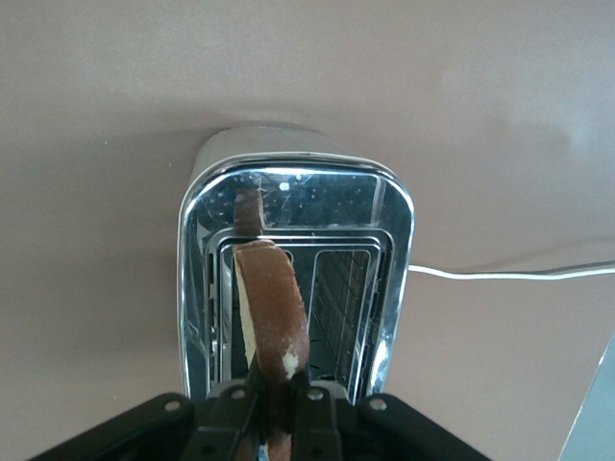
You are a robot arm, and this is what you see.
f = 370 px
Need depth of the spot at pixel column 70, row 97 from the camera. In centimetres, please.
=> About 32.8 centimetres.
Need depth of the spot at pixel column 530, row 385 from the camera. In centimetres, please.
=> About 62.5 centimetres.
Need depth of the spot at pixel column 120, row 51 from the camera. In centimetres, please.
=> About 32.4 centimetres.
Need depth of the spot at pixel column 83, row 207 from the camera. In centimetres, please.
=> About 36.4 centimetres.
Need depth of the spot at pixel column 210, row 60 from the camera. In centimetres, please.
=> About 34.3 centimetres.
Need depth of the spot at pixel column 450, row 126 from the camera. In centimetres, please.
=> About 42.0 centimetres.
